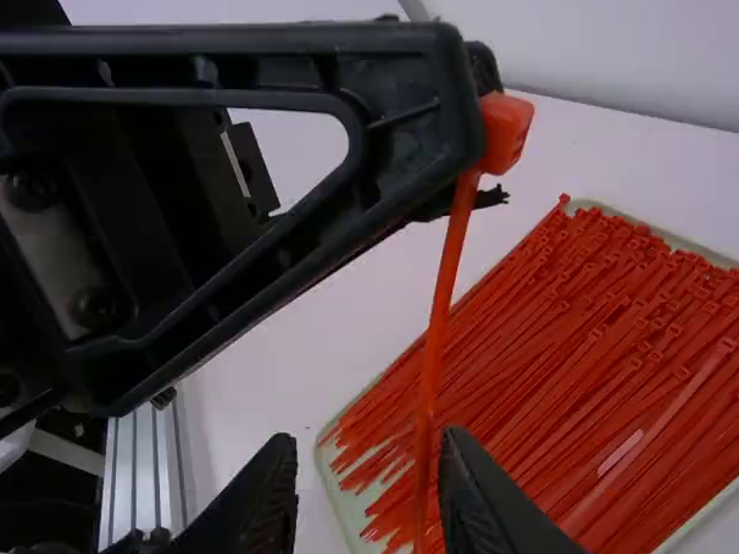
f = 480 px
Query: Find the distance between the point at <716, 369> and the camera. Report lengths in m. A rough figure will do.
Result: approx. 0.31 meters
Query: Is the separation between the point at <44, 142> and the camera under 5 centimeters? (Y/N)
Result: N
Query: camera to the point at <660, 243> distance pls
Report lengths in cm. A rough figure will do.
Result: approx. 40 centimeters
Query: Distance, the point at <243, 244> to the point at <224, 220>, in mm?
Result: approx. 6 millimeters
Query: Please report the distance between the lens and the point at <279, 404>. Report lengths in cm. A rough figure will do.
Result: approx. 57 centimeters
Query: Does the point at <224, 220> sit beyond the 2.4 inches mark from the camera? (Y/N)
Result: Y
